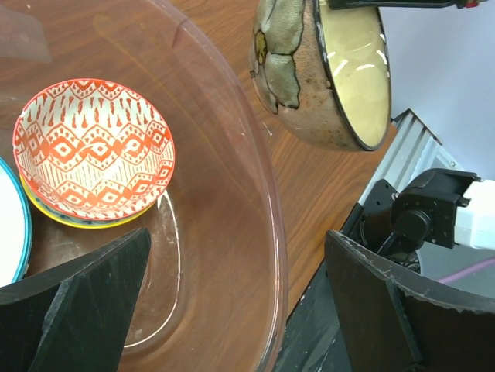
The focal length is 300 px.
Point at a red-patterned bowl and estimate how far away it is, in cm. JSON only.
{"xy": [93, 147], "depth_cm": 27.9}
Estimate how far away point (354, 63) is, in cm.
22.4
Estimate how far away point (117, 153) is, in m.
0.289
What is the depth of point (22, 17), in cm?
24.9
